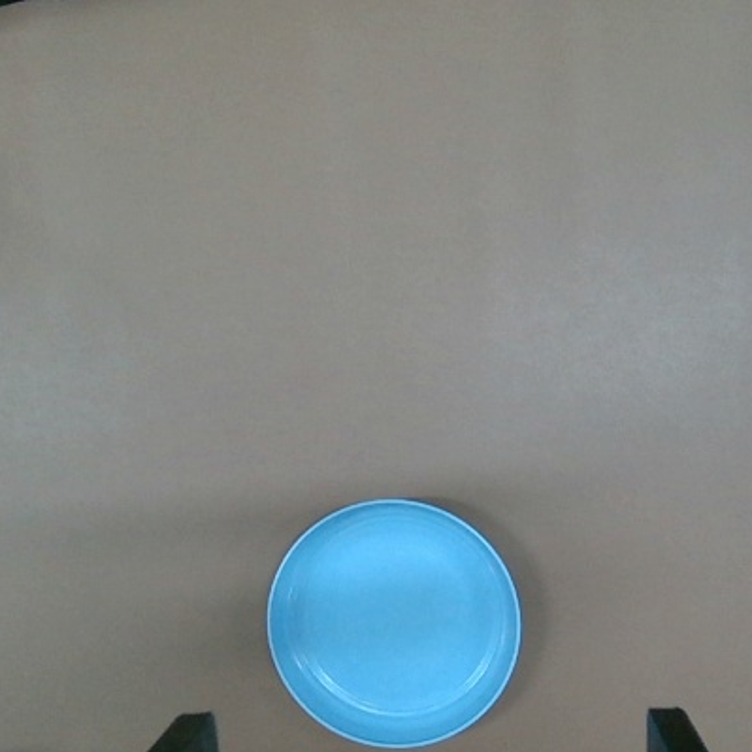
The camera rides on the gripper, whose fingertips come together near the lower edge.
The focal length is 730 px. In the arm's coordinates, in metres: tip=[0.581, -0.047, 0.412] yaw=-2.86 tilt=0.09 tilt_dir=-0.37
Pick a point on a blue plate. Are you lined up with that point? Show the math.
Blue plate: pixel (392, 598)
Spot straight below the gripper: (503, 499)
Offset right in the image ≈ -0.088 m
Offset up in the image ≈ -0.079 m
Image right, in the arm's axes = (cos(yaw), sin(yaw)) = (cos(-2.86), sin(-2.86)) = (-0.961, -0.278)
Image up, in the arm's axes = (-sin(yaw), cos(yaw)) = (0.278, -0.961)
Move = offset right * image right + offset up * image up = -0.088 * (-0.961, -0.278) + (-0.079) * (0.278, -0.961) = (0.063, 0.100) m
Goal = tip + move = (0.581, -0.047) + (0.063, 0.100) = (0.644, 0.053) m
Distance to move = sqrt(0.063^2 + 0.100^2) = 0.118 m
Lined up (within 0.02 m)? 0.118 >= 0.02, so no
